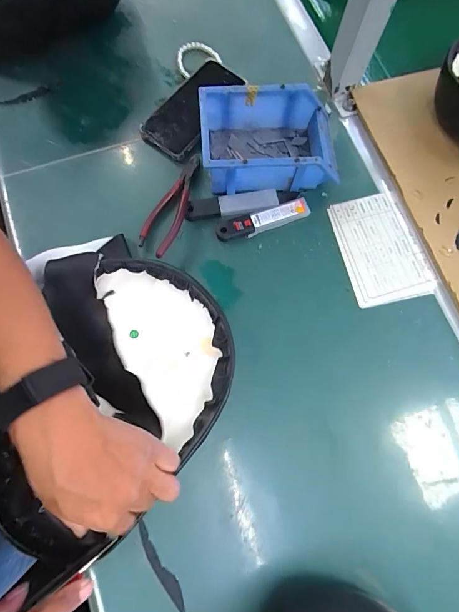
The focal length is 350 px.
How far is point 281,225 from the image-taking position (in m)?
0.475

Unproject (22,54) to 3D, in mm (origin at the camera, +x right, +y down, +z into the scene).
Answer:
(-301, -367, 506)

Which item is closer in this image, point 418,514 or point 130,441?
point 130,441

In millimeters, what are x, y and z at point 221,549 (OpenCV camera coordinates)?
(-8, 259, 389)

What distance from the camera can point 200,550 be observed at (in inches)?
15.30

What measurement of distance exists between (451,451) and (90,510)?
1.264 feet

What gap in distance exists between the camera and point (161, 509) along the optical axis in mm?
396

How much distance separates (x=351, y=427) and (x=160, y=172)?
426 mm

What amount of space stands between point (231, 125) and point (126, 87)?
0.184 m

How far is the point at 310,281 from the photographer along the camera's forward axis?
0.464 meters

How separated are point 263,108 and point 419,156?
0.776 feet

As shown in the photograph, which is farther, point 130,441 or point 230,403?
point 230,403

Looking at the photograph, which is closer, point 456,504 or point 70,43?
point 456,504

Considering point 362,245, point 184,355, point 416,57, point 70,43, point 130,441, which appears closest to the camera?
point 130,441

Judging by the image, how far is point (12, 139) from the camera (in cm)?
51.0

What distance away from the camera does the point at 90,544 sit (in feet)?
1.095

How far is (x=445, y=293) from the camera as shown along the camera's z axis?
45.6 cm

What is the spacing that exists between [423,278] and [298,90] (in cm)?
29.4

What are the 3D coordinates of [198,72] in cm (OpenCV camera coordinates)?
(-4.7, -35.8, 52.6)

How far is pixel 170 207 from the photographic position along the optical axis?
0.470 metres

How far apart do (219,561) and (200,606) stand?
43 millimetres

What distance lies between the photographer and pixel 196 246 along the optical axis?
1.515 feet

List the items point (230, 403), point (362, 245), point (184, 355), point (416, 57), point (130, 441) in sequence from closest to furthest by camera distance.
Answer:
point (130, 441) → point (184, 355) → point (230, 403) → point (362, 245) → point (416, 57)
